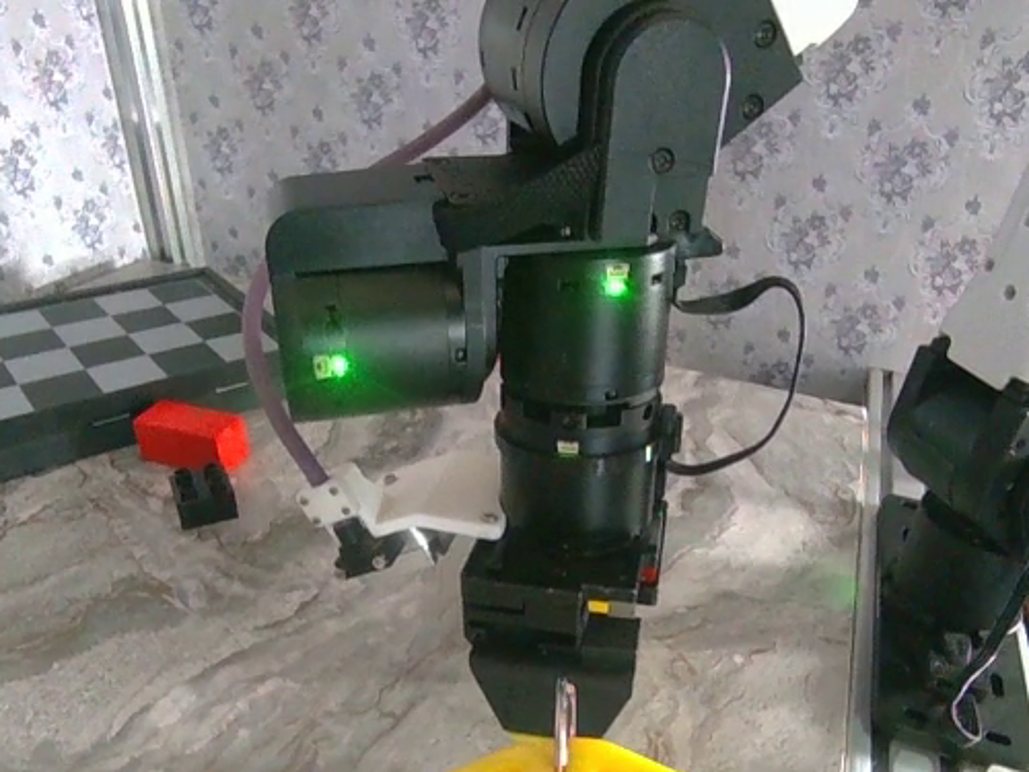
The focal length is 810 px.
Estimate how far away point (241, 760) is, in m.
0.338
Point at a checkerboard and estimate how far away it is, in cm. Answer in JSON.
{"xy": [91, 357], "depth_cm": 54.0}
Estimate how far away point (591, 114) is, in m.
0.201
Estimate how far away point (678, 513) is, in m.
0.505
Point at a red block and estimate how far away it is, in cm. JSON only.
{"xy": [184, 435], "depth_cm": 49.4}
